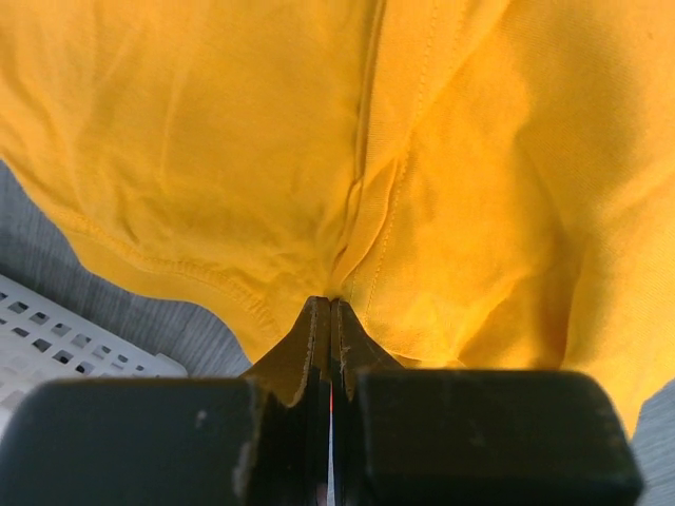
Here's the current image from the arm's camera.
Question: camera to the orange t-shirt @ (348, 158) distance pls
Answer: Around 5.5 in

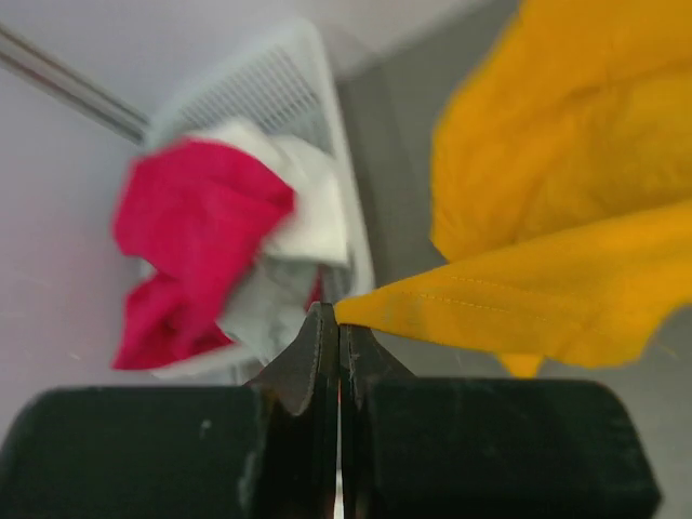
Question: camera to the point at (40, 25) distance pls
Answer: Around 16.9 in

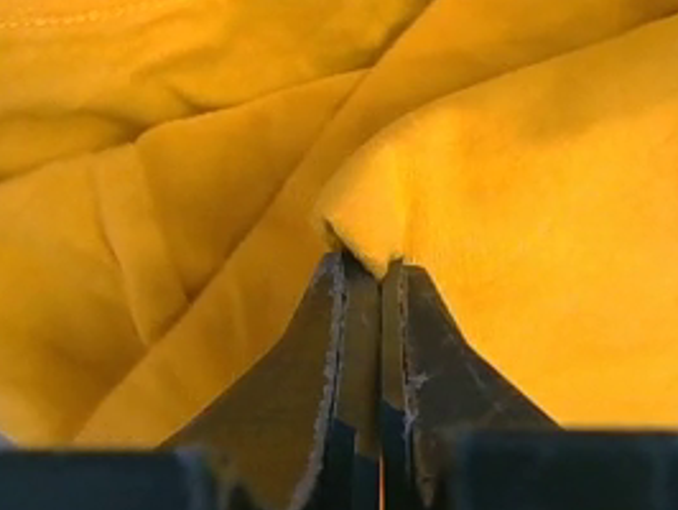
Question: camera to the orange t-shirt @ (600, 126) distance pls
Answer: Around 7.5 in

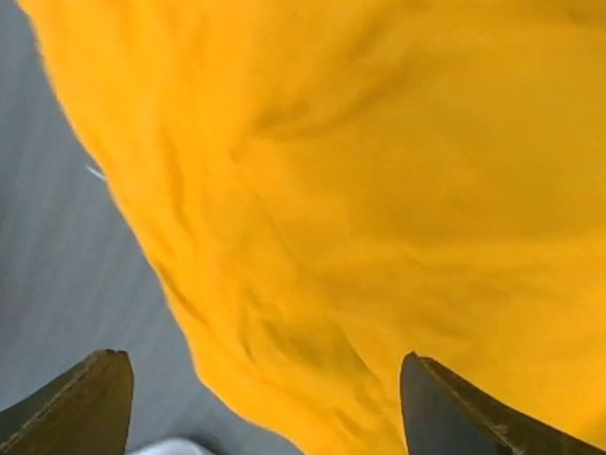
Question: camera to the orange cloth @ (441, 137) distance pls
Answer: Around 7.9 in

